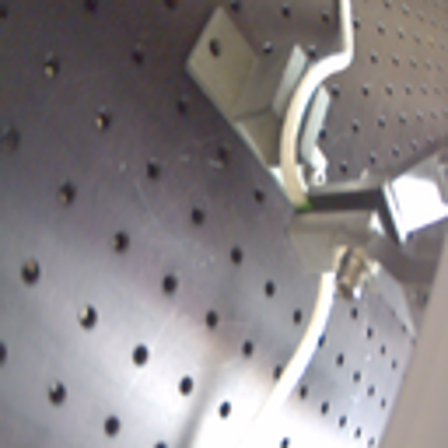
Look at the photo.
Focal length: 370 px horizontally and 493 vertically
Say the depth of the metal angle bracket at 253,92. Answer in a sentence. As far as I can tell, the metal angle bracket at 253,92 is 14.9 cm from the camera.
